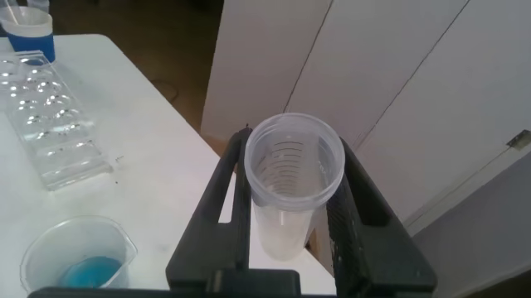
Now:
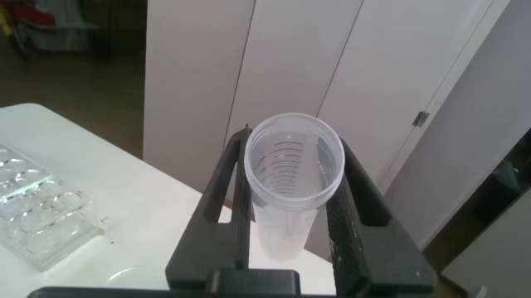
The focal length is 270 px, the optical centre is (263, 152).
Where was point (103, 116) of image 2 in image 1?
[183, 62]
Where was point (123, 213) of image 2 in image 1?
[137, 157]
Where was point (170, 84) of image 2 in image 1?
[241, 40]
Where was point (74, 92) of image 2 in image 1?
[165, 35]
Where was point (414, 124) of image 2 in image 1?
[510, 144]
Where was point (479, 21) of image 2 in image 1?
out of view
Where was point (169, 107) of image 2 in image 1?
[236, 64]
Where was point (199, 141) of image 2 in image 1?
[259, 104]
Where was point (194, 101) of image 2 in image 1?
[261, 62]
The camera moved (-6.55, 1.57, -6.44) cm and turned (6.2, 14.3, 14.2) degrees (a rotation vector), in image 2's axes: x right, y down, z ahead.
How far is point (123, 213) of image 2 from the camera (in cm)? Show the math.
Match in image 1: (137, 157)
Lens distortion: small
With the camera's turn undone = (137, 157) rotated by (-6.2, -14.3, -14.2) degrees = (50, 236)
Disparity in x = 50 − 123 = -73 px
Pixels from centre = 50 − 263 = -213 px
Depth = (focal length × move right − pixels from centre × move ahead) ÷ disparity = (270 × (-6.55) − (-213) × (-6.44)) ÷ (-73) = (-1768.5 − 1371.72) ÷ (-73) = -3140.22 ÷ (-73) = 43.0 cm
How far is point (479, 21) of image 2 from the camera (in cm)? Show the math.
Match in image 1: out of view, so can't triangulate
Depth ≈ 59.8 cm
